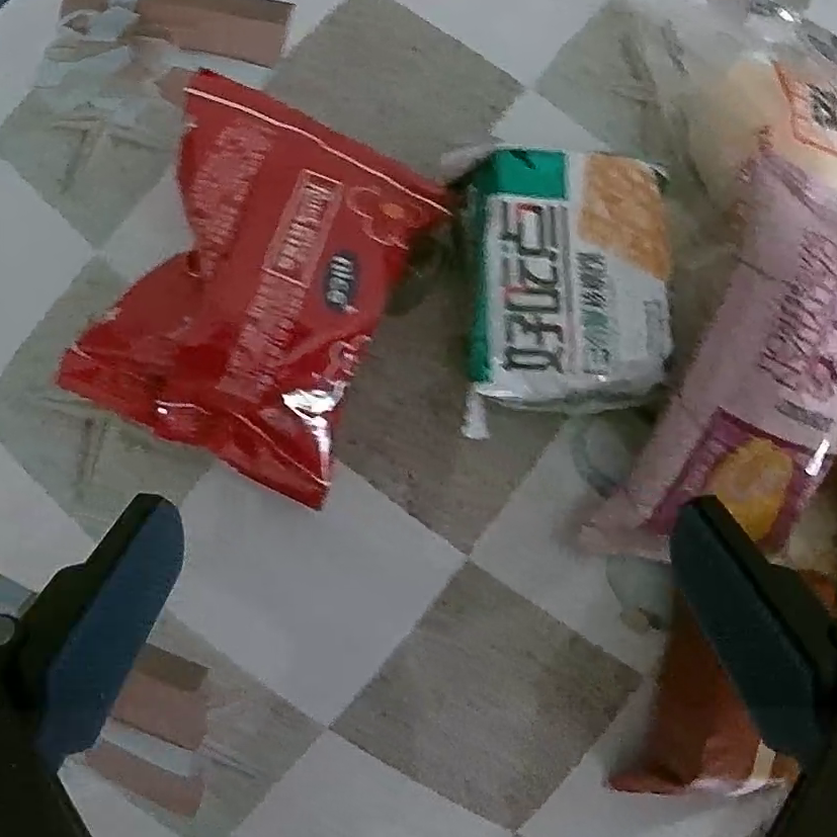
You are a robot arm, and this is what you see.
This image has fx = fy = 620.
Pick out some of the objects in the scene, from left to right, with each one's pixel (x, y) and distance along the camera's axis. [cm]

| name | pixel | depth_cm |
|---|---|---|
| red snack packet | [245, 346] | 12.2 |
| green white snack packet | [572, 261] | 14.4 |
| red snack packet | [701, 735] | 12.3 |

